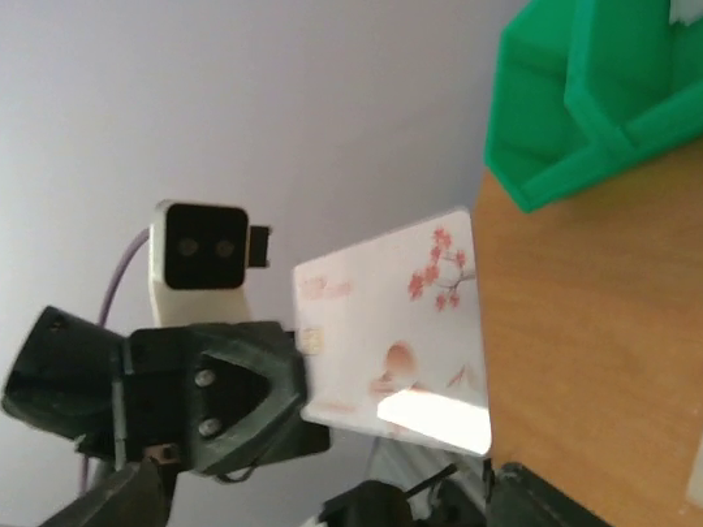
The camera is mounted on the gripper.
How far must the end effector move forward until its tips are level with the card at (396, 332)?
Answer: 5 cm along the approach axis.
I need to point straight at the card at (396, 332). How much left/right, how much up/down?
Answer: I'd say 2 cm right and 1 cm up.
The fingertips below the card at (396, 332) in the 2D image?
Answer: Yes.
